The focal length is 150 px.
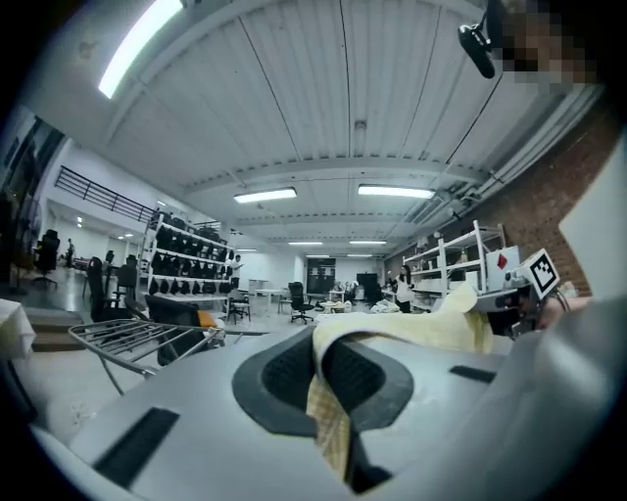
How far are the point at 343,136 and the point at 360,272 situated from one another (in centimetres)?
496.3

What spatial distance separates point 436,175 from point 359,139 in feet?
4.254

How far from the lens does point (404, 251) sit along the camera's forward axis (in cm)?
483.8

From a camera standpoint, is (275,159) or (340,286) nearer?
(275,159)

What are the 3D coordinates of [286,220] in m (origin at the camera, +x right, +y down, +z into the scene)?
(-0.838, -0.893, 4.143)

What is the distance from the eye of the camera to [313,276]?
19.253 ft

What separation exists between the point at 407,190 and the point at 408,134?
80.6 centimetres

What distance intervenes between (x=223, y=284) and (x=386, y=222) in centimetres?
450.3

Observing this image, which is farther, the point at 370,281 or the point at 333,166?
the point at 370,281

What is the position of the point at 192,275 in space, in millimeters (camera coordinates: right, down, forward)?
(-2455, 478, 2421)

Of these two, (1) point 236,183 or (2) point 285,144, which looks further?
(1) point 236,183

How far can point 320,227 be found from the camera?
15.321 feet

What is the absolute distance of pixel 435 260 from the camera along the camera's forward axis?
9.045 feet

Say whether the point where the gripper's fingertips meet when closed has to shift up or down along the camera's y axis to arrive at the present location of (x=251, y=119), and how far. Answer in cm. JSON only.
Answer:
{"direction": "up", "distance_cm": 162.7}

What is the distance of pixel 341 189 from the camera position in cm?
274.2

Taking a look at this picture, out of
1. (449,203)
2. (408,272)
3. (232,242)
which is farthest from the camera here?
(232,242)

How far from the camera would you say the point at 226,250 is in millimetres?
3398

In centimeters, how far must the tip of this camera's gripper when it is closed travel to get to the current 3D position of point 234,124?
228.5

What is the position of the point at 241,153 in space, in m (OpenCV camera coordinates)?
(-1.119, -1.491, 1.844)

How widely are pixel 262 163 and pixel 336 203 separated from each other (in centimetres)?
182.3

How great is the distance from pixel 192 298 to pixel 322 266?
4.491m

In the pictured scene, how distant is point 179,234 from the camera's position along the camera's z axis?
2.114 meters

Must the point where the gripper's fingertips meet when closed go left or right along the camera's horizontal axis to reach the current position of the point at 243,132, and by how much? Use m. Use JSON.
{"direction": "left", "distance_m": 0.943}

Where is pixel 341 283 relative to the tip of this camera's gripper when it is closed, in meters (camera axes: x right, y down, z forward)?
(1.011, 1.209, 5.614)

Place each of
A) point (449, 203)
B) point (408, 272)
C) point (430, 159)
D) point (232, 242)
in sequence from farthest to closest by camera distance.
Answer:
point (232, 242) > point (408, 272) > point (449, 203) > point (430, 159)

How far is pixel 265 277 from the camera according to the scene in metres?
5.200

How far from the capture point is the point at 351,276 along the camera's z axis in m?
5.745
